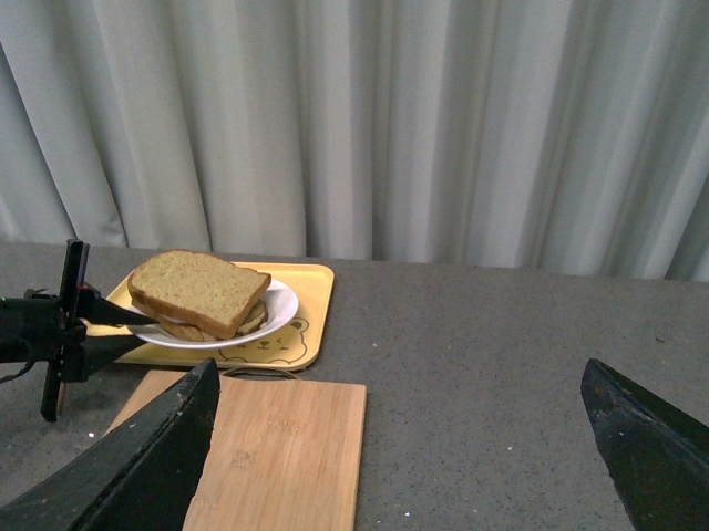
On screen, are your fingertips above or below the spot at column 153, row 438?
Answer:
above
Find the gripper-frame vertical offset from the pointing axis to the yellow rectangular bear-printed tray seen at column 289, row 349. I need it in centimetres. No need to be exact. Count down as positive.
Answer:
28
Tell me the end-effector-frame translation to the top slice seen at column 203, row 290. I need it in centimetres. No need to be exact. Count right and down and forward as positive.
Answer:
-18, 20, 35
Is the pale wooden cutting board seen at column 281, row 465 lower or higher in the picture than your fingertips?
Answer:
lower
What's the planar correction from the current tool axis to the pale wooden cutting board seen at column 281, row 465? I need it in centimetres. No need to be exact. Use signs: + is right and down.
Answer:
-7, 26
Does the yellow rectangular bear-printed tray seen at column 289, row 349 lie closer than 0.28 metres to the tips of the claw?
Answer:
no
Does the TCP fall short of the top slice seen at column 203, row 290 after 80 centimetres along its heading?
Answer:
no
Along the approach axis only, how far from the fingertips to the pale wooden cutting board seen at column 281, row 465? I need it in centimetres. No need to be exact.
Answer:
16
